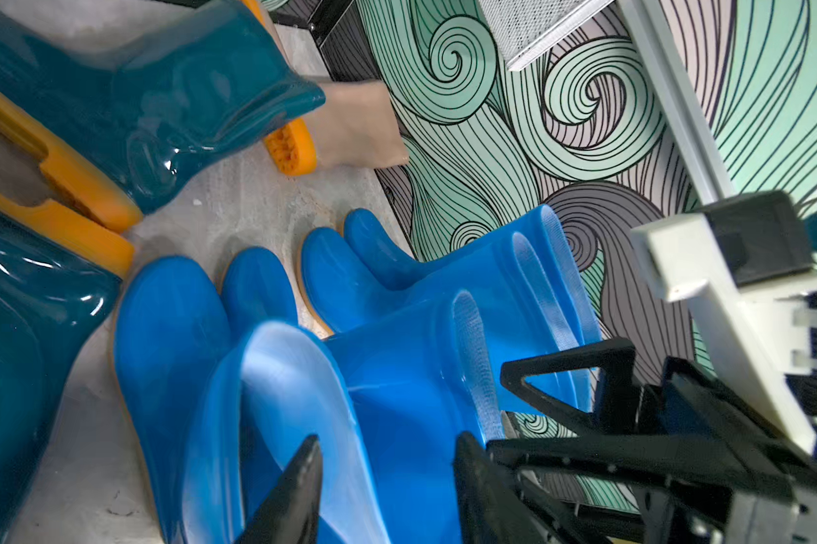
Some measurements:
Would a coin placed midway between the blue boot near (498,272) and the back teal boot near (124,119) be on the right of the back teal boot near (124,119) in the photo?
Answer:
yes
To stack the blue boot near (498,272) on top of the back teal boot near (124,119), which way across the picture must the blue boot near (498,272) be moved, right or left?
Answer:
left
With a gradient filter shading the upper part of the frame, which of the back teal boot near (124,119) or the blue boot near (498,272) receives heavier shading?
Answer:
the back teal boot
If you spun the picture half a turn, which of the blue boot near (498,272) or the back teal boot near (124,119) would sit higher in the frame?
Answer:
the blue boot
